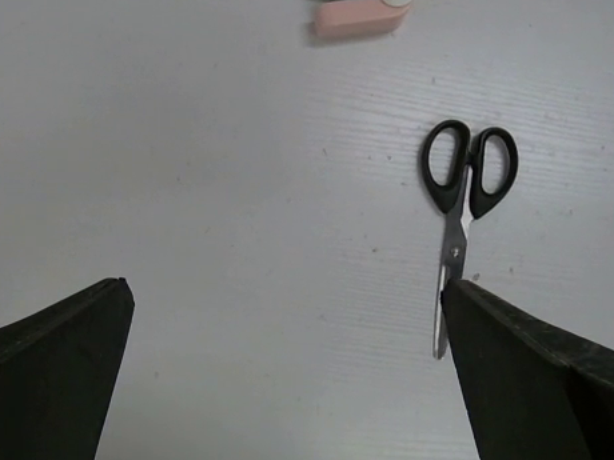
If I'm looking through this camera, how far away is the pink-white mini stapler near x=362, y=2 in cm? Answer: The depth is 32.9 centimetres.
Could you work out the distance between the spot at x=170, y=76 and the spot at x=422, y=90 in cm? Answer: About 16.8 centimetres.
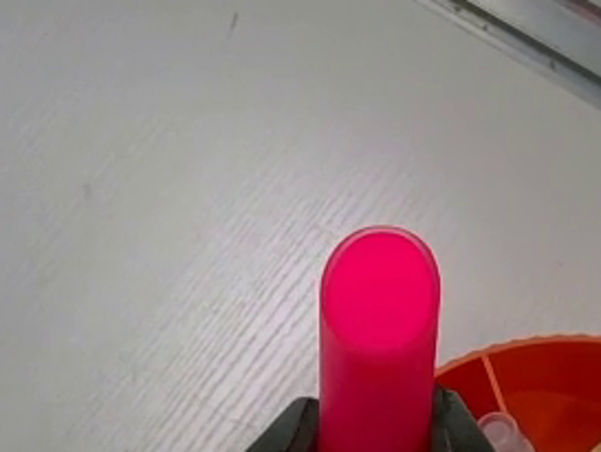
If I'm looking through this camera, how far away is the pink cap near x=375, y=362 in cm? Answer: The depth is 10.8 centimetres.
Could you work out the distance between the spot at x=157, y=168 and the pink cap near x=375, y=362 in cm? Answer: About 25.7 centimetres.
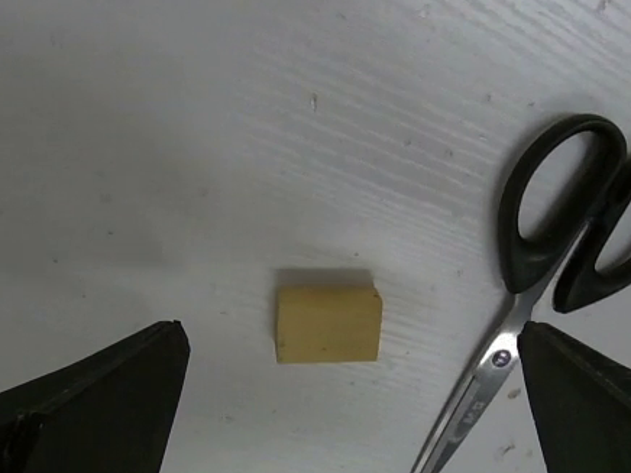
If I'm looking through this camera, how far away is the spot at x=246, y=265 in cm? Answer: The depth is 17.4 centimetres.
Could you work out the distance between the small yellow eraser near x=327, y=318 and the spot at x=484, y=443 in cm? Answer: About 9.2 centimetres.
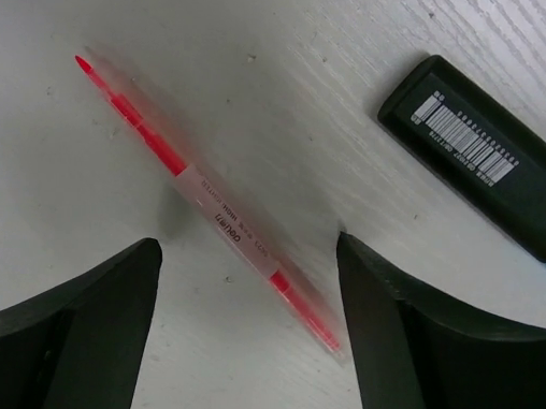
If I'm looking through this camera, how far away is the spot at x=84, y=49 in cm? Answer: The depth is 12.3 centimetres.
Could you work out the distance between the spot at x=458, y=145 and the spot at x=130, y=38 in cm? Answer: About 9.8 centimetres.
